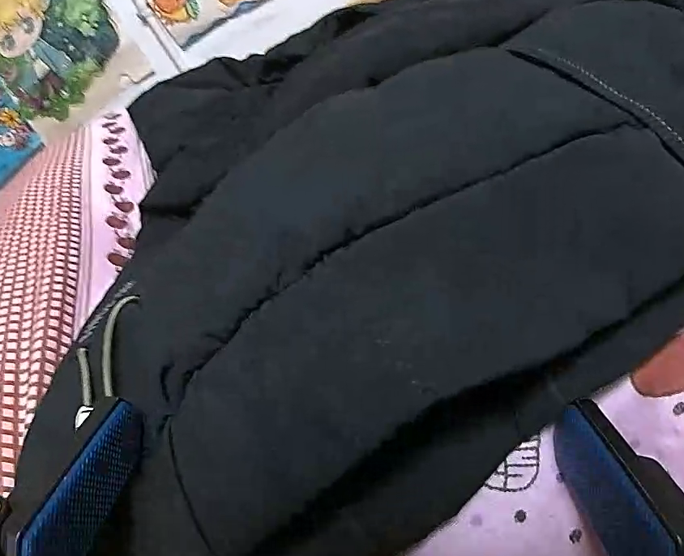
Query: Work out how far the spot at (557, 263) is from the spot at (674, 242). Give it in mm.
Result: 25 mm
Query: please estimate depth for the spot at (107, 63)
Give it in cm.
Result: 78.7 cm
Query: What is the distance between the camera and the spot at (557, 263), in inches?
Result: 3.3 in
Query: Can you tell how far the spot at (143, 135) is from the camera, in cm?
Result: 43.5 cm
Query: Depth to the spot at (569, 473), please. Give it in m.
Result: 0.085 m
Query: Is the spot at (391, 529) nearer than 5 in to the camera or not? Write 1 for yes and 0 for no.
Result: 1
